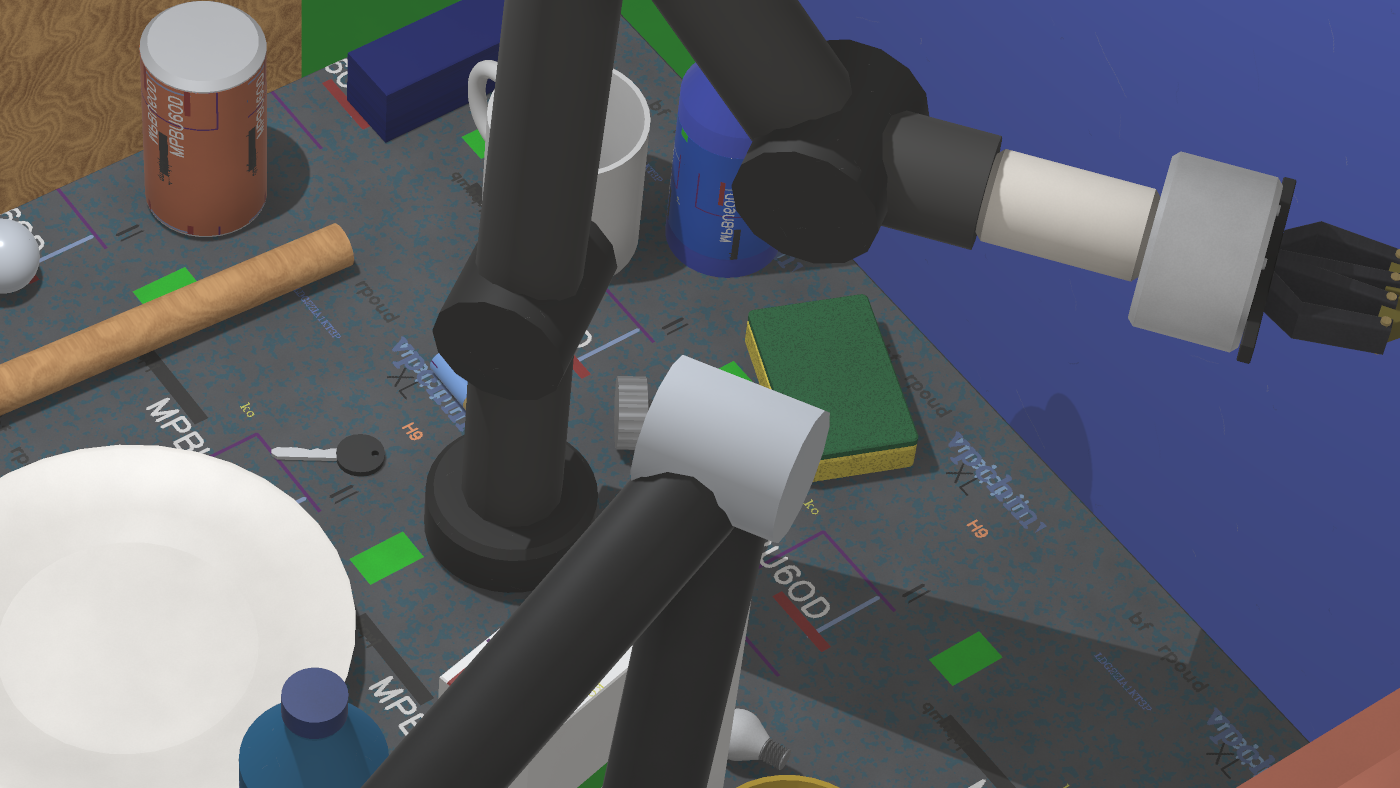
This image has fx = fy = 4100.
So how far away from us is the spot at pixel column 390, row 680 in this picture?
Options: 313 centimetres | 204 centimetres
204 centimetres
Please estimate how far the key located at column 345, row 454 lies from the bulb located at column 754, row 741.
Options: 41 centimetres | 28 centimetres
28 centimetres
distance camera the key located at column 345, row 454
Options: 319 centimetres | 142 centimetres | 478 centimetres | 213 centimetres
213 centimetres
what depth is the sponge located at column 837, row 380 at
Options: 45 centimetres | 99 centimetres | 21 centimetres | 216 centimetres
216 centimetres
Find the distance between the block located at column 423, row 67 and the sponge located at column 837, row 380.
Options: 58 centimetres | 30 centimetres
30 centimetres
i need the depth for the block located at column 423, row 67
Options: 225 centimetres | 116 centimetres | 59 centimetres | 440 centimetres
225 centimetres
